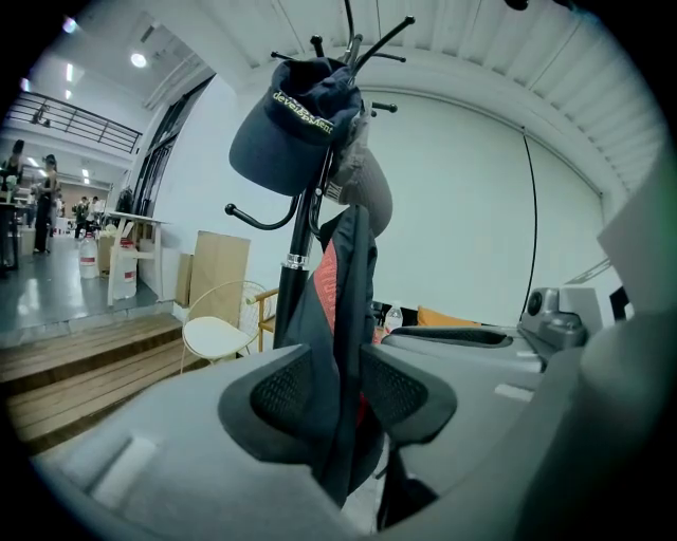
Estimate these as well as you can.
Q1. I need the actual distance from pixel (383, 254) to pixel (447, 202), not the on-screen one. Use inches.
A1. 22.5 inches

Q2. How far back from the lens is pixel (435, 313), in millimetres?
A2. 794 millimetres

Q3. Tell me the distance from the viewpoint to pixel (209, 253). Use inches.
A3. 42.7 inches

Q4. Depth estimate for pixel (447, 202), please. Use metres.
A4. 0.899 metres

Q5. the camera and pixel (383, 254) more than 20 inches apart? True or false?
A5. True

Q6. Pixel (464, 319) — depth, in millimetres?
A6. 843 millimetres

